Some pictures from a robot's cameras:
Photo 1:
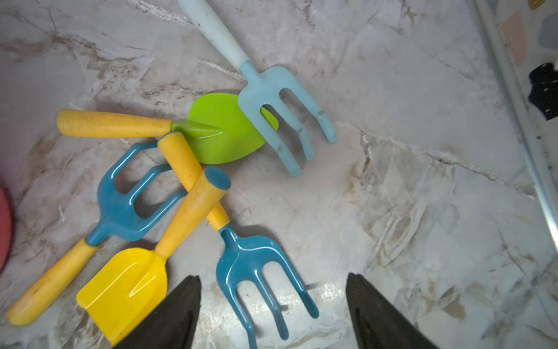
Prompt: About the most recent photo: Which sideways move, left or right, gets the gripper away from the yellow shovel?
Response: right

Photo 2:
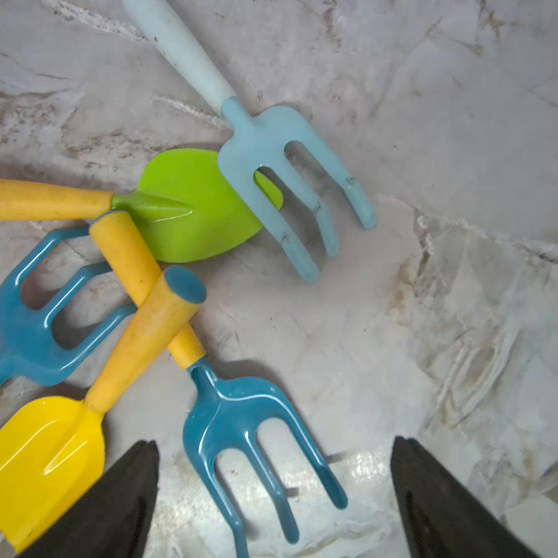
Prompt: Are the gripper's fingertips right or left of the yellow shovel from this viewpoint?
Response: right

